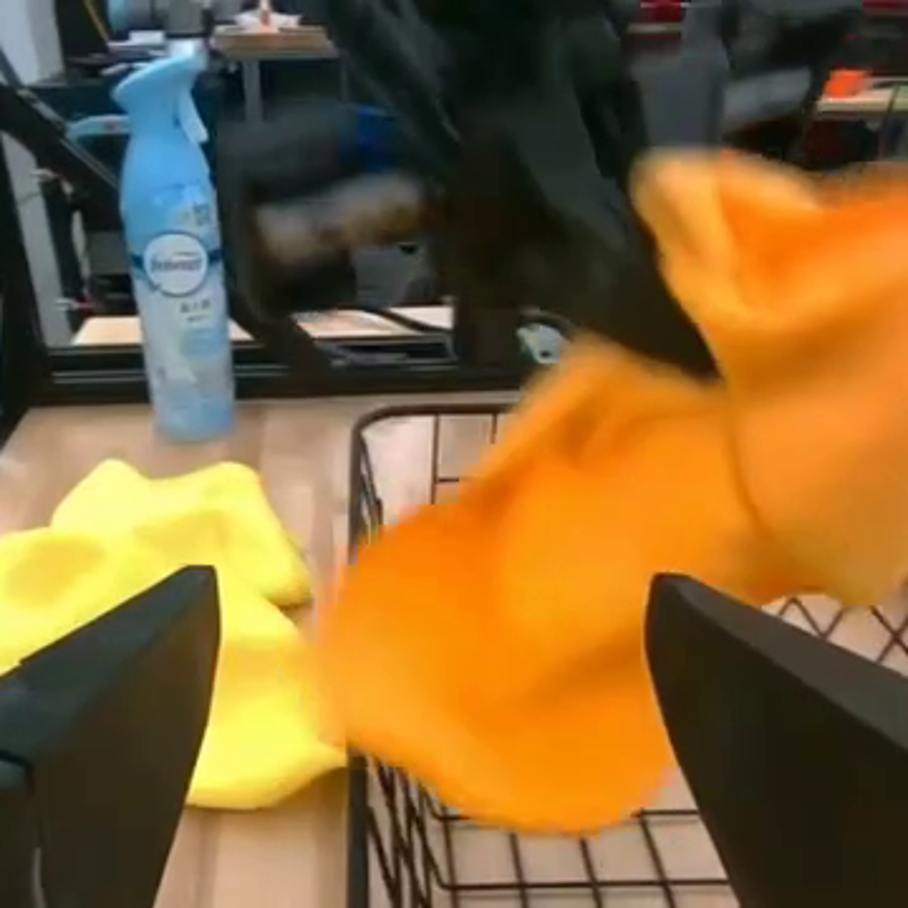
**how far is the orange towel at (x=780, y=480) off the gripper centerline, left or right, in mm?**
Right by 68 mm.

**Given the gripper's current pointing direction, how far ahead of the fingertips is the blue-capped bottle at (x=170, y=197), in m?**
0.41 m.

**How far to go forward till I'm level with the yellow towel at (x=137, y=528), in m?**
0.25 m.

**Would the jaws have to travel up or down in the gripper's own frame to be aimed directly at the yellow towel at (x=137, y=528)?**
Down.

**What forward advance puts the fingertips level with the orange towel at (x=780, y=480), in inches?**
2 in.

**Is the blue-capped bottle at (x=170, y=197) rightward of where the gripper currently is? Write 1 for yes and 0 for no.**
0

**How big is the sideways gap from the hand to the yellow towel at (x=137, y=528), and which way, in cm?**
Left by 11 cm.

